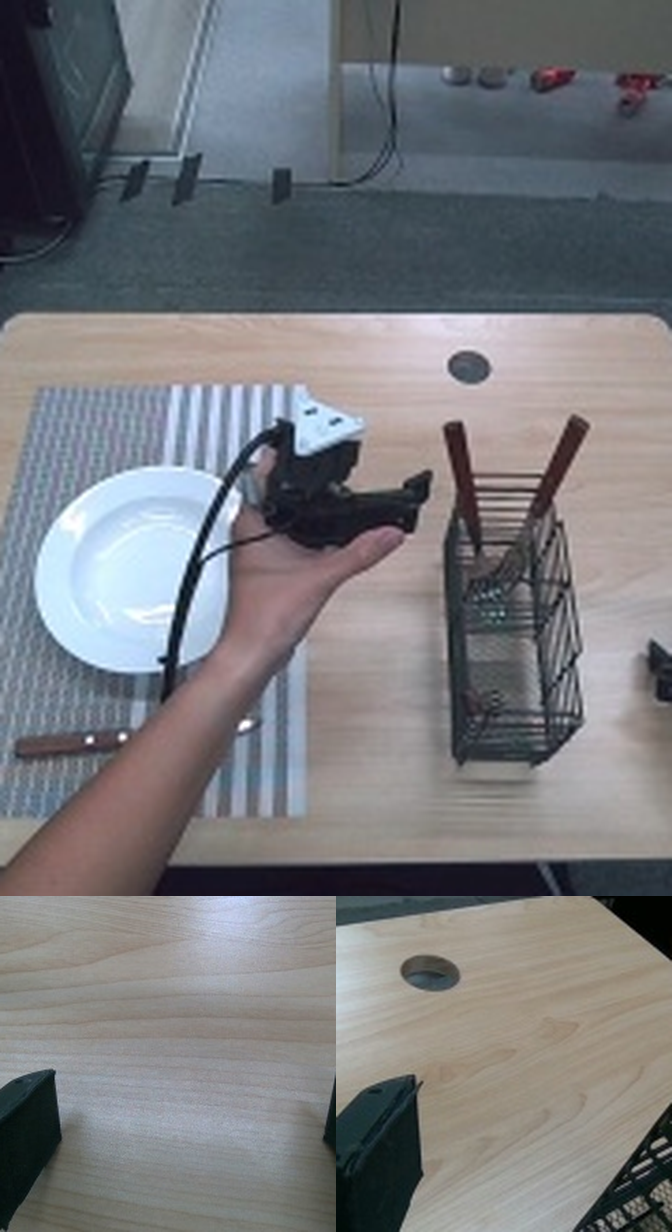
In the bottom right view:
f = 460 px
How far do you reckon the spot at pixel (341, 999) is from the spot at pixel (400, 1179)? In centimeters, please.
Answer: about 29.1 cm
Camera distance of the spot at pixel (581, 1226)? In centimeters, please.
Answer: about 23.5 cm
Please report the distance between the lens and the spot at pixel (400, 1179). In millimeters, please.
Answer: about 90 mm
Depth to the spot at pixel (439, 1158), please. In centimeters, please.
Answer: about 27.4 cm
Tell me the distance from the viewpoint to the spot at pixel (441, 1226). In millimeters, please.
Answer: about 246 mm
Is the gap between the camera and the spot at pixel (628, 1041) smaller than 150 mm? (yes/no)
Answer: no
